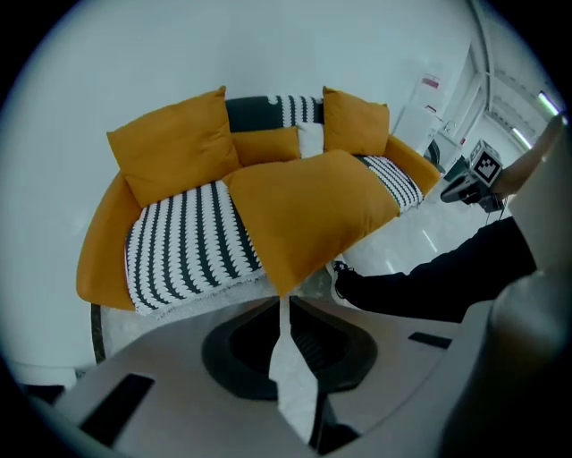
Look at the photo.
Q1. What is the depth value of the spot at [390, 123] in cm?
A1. 84.4

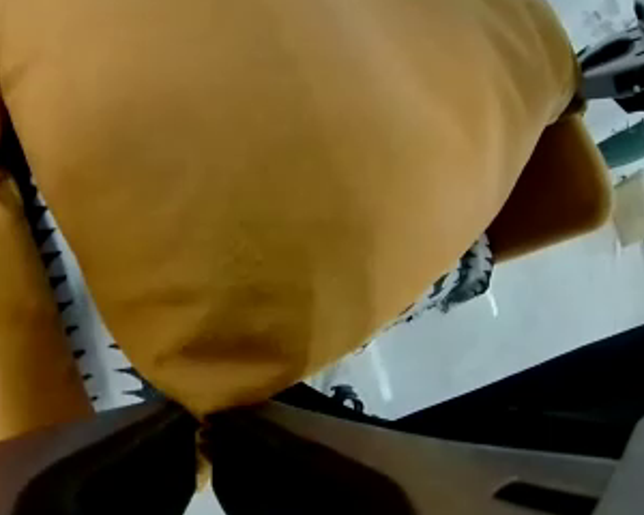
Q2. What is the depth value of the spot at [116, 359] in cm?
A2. 16.1

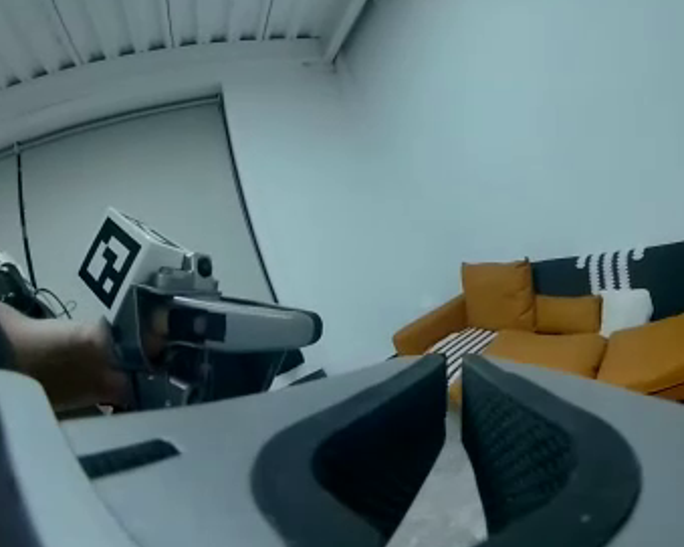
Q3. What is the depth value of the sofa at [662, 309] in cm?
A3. 71.2

